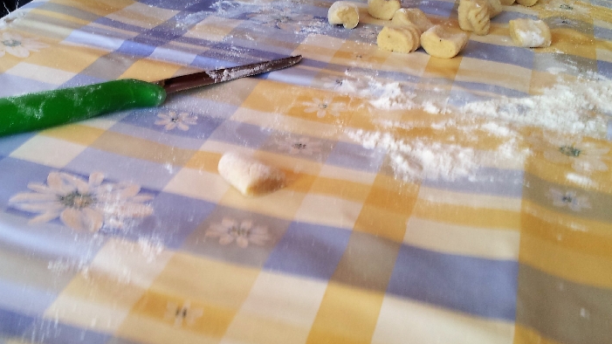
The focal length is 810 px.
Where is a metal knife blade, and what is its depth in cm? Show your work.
Pixel: (223, 74)
Endpoints: (155, 83), (300, 58)
Size in the image = √((300 − 155)² + (83 − 58)²) = 147 px
True size ≈ 7.4 cm
Distance = focal length × true size / size in the image = 810 × 7.4 / 147 = 40.8 cm
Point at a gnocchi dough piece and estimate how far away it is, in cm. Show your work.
Pixel: (250, 175)
Endpoints: (218, 163), (282, 186)
Size in the image = √((282 − 218)² + (186 − 163)²) = 68 px
True size ≈ 2.7 cm
Distance = focal length × true size / size in the image = 810 × 2.7 / 68 = 32.2 cm
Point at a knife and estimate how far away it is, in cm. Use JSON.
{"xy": [69, 105], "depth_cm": 35.9}
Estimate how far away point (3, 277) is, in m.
0.284
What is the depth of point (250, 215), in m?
0.317
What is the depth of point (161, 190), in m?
0.327
